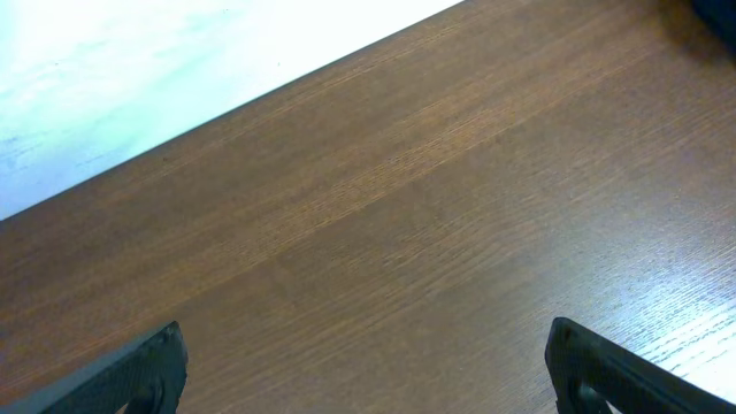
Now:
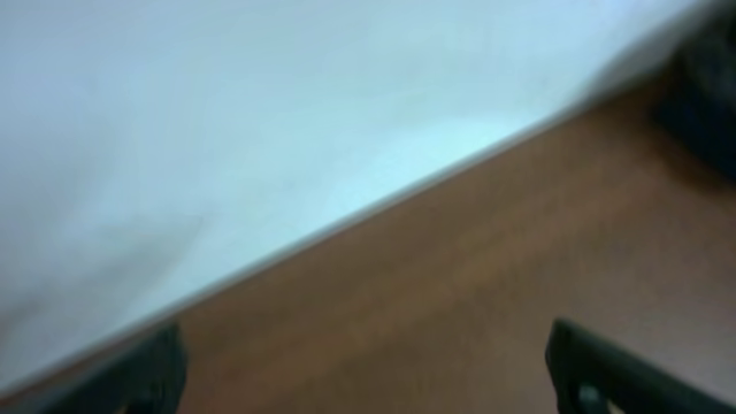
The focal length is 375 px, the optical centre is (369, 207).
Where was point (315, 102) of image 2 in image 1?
out of view
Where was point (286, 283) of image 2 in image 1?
[204, 166]
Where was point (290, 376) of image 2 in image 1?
[215, 276]
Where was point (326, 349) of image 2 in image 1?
[257, 244]
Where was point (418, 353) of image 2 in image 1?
[367, 246]
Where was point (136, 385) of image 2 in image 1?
on the gripper
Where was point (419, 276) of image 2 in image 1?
[370, 157]
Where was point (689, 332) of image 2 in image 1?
[657, 218]
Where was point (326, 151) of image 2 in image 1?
out of view
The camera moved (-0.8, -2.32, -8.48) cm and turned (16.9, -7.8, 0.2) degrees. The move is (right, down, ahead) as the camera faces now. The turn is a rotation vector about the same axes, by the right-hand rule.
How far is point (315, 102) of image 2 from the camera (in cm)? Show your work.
In image 1: out of view, so can't triangulate
Estimated depth ≈ 30.2 cm
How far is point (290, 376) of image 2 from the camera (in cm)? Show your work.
In image 1: (215, 276)
Lens distortion: small
Corrected for the turn = (215, 276) rotated by (-16.9, 7.8, -0.2) degrees = (260, 395)
Disparity in x = 260 − 290 = -30 px
Pixels from centre = 260 − 369 = -109 px
Depth = (focal length × move right − pixels from centre × move ahead) ÷ disparity = (375 × (-0.8) − (-109) × (-8.48)) ÷ (-30) = (-300 − 924.32) ÷ (-30) = -1224.32 ÷ (-30) = 40.8 cm
